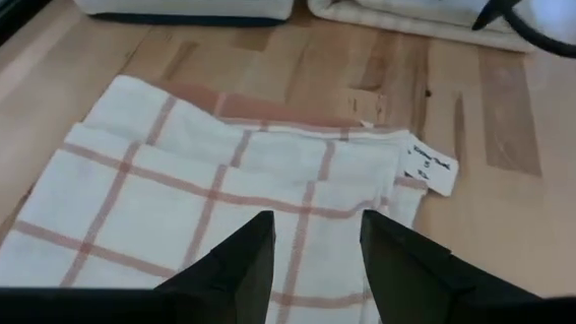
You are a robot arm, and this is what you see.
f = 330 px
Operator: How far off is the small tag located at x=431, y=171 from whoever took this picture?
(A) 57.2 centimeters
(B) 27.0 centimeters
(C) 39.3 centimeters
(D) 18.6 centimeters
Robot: B
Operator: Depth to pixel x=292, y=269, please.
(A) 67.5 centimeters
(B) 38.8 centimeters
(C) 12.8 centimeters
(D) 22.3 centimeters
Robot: D
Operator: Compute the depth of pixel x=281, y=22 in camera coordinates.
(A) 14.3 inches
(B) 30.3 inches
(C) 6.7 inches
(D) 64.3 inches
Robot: A
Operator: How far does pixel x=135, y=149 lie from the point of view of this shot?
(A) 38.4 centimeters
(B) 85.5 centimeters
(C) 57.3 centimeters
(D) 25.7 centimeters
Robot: D
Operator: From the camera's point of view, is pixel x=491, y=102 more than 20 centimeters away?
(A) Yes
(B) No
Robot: A
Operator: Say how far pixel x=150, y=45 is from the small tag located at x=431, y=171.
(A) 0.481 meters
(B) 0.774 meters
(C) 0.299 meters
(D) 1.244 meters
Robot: C
